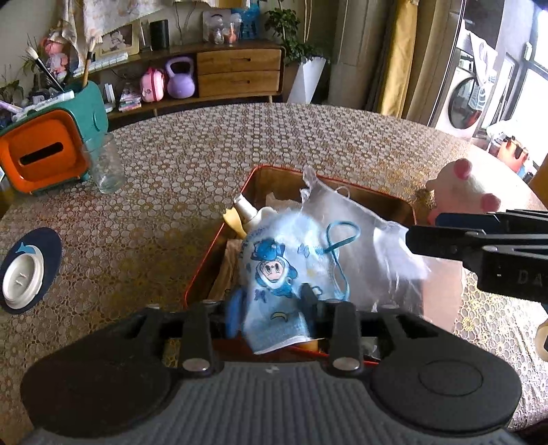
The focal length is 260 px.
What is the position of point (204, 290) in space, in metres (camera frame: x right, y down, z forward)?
(-0.054, 0.050, 0.197)

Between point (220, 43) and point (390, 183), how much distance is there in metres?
1.427

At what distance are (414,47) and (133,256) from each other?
69.44 inches

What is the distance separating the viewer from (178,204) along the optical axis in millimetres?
316

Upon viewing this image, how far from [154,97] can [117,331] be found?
1.584 metres

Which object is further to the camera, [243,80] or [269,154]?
[243,80]

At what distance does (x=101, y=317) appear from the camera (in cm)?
20.5

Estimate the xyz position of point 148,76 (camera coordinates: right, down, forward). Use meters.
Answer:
(-0.716, -0.878, 1.174)

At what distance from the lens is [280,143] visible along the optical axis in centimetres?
42.8

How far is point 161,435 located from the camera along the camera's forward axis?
0.119 ft

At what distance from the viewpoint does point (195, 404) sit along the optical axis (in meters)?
0.045

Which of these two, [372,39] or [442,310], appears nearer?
[442,310]

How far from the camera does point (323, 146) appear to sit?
0.431 metres

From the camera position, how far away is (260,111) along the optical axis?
1.697ft

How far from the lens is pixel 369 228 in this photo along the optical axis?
21.0cm

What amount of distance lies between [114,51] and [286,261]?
6.010 ft

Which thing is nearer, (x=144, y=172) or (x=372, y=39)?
(x=144, y=172)

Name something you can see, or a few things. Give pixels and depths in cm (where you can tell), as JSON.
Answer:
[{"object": "dark coaster", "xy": [50, 251]}, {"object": "pale bottle", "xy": [245, 211], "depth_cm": 23.1}, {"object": "red box", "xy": [219, 253], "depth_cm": 21.7}]
